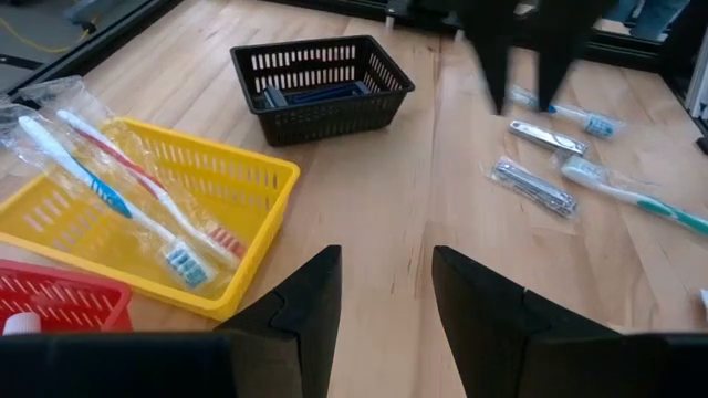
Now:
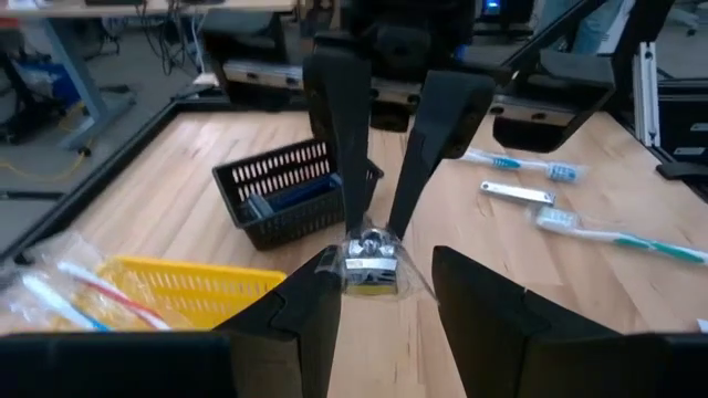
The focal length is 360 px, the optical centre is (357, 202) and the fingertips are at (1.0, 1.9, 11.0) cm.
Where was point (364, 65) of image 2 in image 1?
out of view
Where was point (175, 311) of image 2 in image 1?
[178, 183]
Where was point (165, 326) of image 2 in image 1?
[167, 196]
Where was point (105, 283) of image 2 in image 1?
[107, 141]
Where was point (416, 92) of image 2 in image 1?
out of view
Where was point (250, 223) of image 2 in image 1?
[266, 111]
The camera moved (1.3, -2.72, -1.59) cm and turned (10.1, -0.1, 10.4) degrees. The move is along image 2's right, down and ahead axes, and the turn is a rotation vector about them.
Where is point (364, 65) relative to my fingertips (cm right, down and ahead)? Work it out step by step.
In image 1: out of view, so can't triangulate
Depth by eye ≈ 14.9 cm
Right of the camera = (x − centre x) × depth / focal length = (364 − 357) × 14.9 / 360 = 0.3 cm
Down from the camera = (y − centre y) × depth / focal length = (65 − 202) × 14.9 / 360 = -5.7 cm
From the fingertips = (right, down, depth) − fingertips = (0.3, -5.7, 14.9) − (1.0, 1.9, 11.0) = (-0.7, -7.6, 3.9) cm
Is that point where the fingertips would close? no
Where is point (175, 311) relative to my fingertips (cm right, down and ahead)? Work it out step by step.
In image 1: (178, 183)
Lens distortion: small
Without the rotation = (178, 183) rotated by (-10.1, 0.1, -10.4) degrees = (182, 280)
Disparity in y = 280 − 311 = -31 px
Pixels from centre = 280 − 202 = 78 px
Depth = (focal length × move down − pixels from centre × move ahead) / disparity = (360 × (-2.72) − 78 × (-1.59)) / (-31) = (-979.2 − (-124.02)) / (-31) = -855.18 / (-31) = 27.6 cm
Right of the camera ≈ -14.1 cm
Down from the camera ≈ 8.4 cm
From the fingertips = (right, down, depth) − fingertips = (-14.1, 8.4, 27.6) − (1.0, 1.9, 11.0) = (-15.1, 6.5, 16.6) cm
Is that point where the fingertips would close? no
